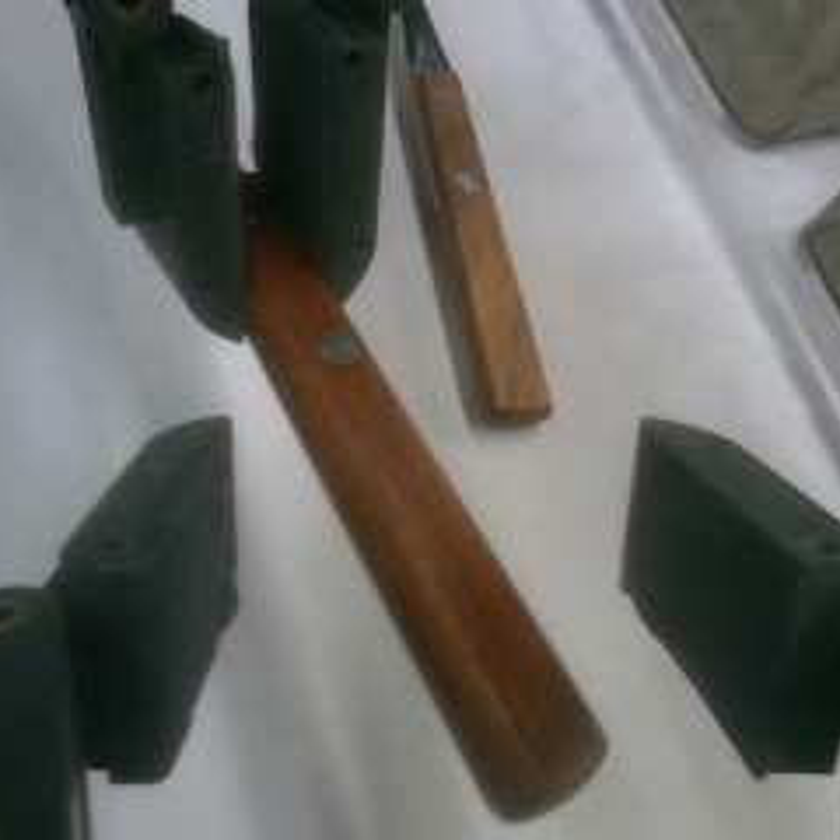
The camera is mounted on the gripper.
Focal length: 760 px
(1) How long would the wooden handle seen at x=519, y=722 be if I held it up to a ruler?
Solution: Measured end to end, the wooden handle seen at x=519, y=722 is approximately 7.8 cm.
(2) Estimate the camera's range to the wooden handle seen at x=519, y=722.
Solution: Looking through the camera, the wooden handle seen at x=519, y=722 is about 8.3 cm away.
(3) I'm curious how wide the wooden handle seen at x=519, y=722 is.
Solution: Side to side, the width of the wooden handle seen at x=519, y=722 is about 1.4 cm.
